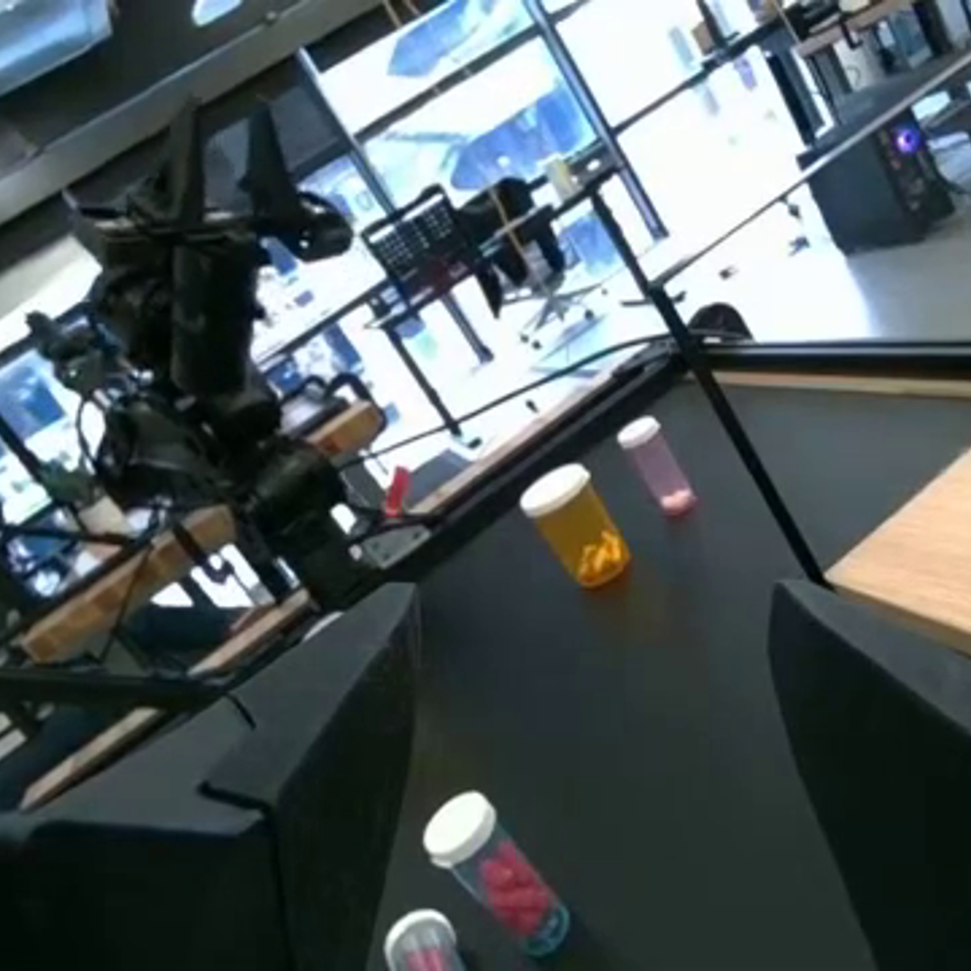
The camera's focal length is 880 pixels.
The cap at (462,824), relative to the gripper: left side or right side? left
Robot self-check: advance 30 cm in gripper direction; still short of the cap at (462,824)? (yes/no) No.
